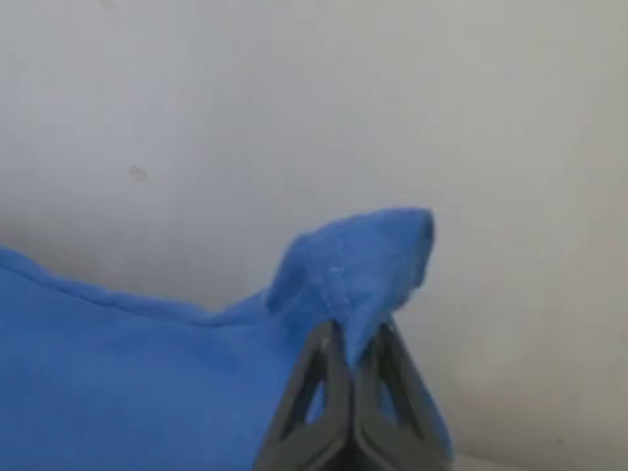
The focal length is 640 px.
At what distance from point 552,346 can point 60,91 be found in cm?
28.9

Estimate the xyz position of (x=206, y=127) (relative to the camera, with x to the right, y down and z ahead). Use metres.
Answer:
(-0.051, -0.052, 0.314)

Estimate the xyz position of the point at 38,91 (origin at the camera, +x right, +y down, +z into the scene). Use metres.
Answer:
(-0.135, -0.071, 0.327)

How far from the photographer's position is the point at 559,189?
284 millimetres

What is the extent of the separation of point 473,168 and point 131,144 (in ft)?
0.561

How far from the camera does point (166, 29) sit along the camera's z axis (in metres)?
0.286

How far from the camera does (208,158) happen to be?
0.326 metres

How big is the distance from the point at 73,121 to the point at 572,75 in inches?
9.40

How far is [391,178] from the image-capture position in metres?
0.304

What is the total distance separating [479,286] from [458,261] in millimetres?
20

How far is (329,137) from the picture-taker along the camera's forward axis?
29.9 centimetres

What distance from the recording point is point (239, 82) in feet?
0.959

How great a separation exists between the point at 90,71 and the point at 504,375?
27.6 centimetres

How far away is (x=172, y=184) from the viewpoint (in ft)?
1.129

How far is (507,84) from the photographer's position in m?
0.259

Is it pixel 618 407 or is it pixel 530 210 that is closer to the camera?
pixel 530 210

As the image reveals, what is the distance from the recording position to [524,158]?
0.912ft

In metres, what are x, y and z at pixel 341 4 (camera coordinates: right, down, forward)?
(0.011, -0.091, 0.257)

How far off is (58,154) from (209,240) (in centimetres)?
9.1
